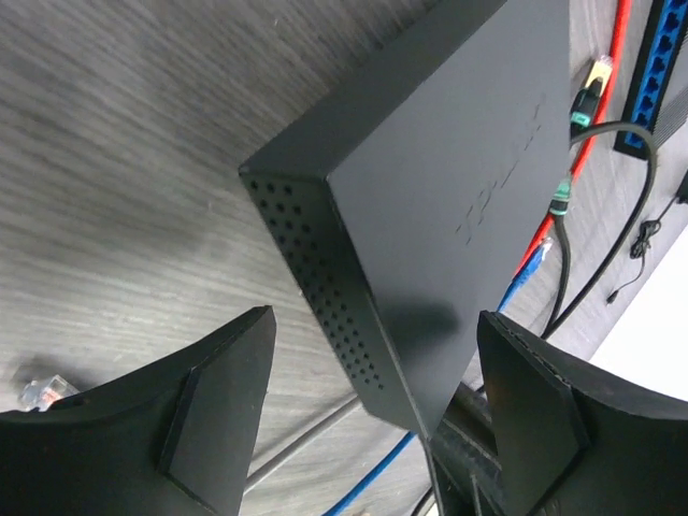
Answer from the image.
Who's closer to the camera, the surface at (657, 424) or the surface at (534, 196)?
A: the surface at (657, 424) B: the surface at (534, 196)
A
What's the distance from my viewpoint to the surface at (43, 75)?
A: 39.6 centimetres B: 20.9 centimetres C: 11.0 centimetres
C
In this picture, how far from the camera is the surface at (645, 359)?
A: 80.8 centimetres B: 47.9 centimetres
A
